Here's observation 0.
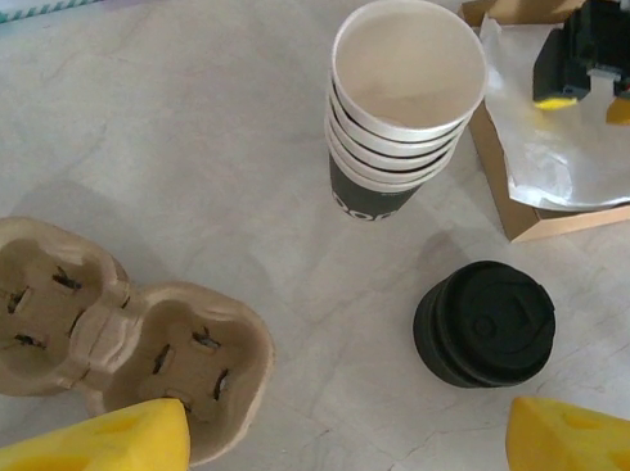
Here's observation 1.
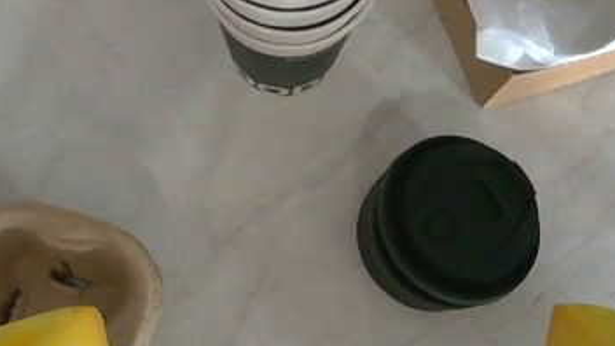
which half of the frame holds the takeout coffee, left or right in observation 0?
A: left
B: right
B
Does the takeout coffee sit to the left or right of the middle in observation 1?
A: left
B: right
B
